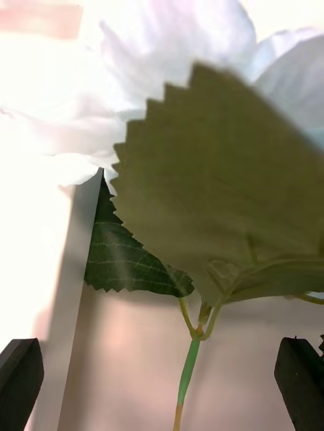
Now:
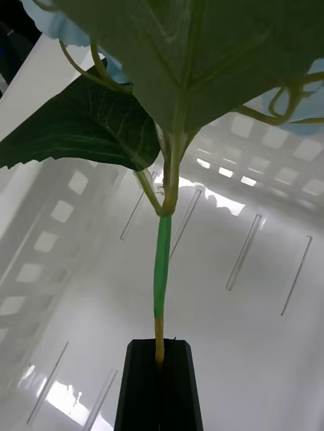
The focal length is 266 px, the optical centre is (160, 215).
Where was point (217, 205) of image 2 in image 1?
out of view
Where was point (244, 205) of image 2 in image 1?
out of view
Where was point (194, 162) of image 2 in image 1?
out of view
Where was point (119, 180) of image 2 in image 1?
out of view
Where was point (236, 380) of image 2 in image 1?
out of view
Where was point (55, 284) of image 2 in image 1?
out of view
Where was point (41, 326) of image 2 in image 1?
out of view
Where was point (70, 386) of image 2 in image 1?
out of view
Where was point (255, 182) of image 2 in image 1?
out of view
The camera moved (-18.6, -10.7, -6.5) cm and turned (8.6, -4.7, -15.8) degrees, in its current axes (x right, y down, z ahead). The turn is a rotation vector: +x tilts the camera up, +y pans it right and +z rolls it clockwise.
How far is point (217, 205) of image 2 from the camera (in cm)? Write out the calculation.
Same point in image 1: out of view, so can't triangulate
Depth by eye ≈ 25.3 cm
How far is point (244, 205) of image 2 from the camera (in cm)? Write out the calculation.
Same point in image 1: out of view, so can't triangulate
Depth by eye ≈ 25.1 cm
